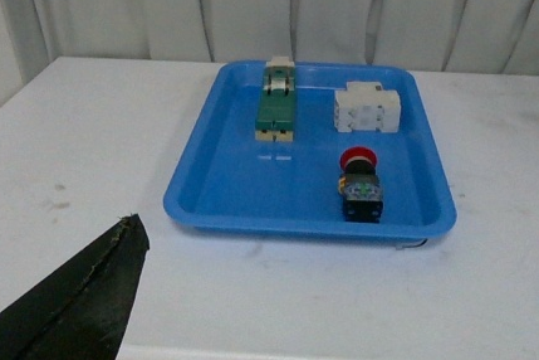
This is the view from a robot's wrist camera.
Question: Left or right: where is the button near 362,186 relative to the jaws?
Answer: Right.

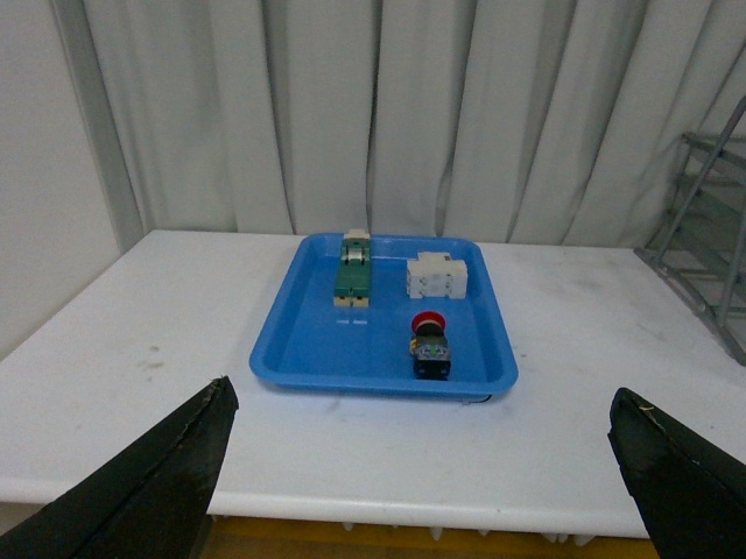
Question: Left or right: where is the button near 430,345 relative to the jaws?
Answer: Right.

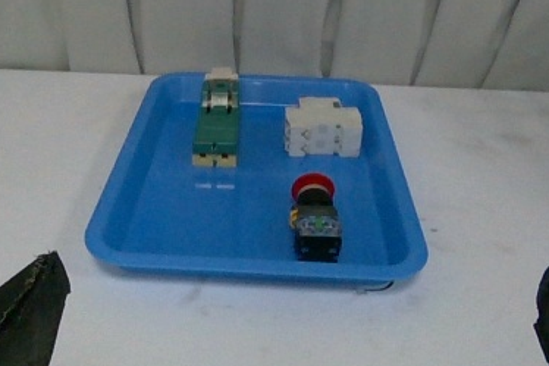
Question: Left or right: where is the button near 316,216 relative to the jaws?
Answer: Right.

